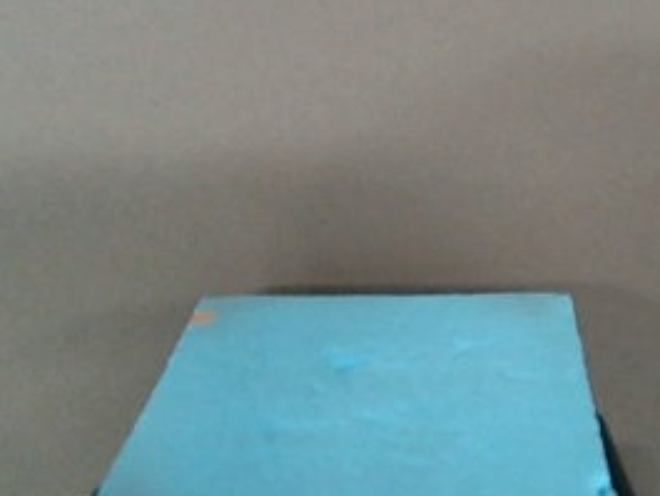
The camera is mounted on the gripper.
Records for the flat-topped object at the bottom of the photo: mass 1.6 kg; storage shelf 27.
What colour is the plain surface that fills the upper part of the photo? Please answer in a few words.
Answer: Greyish brown
what is distance of the spot at pixel column 377, row 252 to the camera
Roughly is fine. Answer in a sentence.
Answer: The spot at pixel column 377, row 252 has a depth from the camera of 17 cm.
What's the camera's distance to the spot at pixel column 449, row 168? Roughly is fine. Answer in a sentence.
Answer: The scene depth at the spot at pixel column 449, row 168 is 16 cm.
Give the depth of the spot at pixel column 397, row 434 relative to the camera. Roughly is fine. Answer in a sentence.
Answer: The distance between the lens and the spot at pixel column 397, row 434 is 12 cm.
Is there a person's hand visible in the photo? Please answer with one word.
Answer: No
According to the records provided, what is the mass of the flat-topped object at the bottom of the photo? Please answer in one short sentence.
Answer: The recorded mass of the object is 1.6 kg.
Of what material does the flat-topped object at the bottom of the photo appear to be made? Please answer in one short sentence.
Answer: It appears to be made of foam or a similar soft, matte material.
What's the distance from my viewpoint to the light blue block near column 347, row 472? Roughly is fine. Answer in a sentence.
Answer: In this image, the depth of the light blue block near column 347, row 472 is roughly 12 cm.
